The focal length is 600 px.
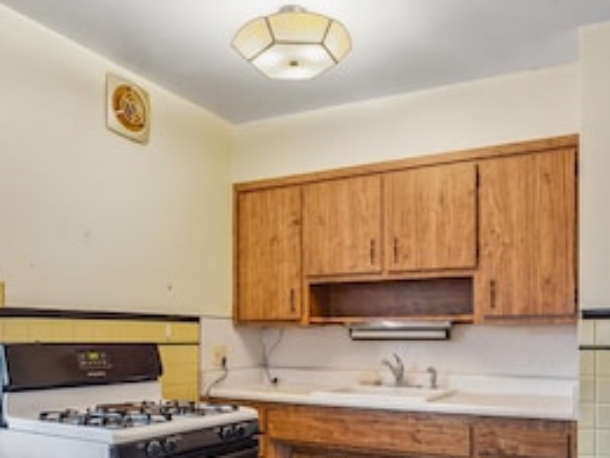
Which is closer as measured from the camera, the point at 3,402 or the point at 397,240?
the point at 3,402

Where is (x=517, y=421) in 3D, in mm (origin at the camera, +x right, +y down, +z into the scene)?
(945, 859, 2482)

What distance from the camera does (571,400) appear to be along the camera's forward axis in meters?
2.82

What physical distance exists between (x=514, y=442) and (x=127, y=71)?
260 cm

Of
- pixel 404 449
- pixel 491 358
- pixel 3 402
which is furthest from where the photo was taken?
pixel 491 358

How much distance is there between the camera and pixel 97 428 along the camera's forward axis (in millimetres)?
1923

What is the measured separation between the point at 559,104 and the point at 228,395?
230 centimetres

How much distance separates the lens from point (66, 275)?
2.74m

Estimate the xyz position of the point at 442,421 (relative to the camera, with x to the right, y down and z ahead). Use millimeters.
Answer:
(646, 908, 2637)

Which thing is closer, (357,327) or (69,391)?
(69,391)

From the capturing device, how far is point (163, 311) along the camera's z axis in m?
3.23

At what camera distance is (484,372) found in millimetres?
3191

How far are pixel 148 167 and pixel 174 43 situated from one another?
0.66 metres

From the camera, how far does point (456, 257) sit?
10.2 feet

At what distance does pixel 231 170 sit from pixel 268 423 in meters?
1.67

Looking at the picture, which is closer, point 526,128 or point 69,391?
point 69,391

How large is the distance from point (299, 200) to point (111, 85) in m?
1.18

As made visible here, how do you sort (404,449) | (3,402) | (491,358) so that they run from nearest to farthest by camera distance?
(3,402) < (404,449) < (491,358)

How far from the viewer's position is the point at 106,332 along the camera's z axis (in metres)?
2.86

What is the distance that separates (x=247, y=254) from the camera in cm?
378

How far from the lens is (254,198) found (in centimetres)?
383

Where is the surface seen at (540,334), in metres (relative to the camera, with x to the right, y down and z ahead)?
(1.27, 0.58, 3.07)

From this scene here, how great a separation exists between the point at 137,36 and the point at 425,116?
1540 millimetres
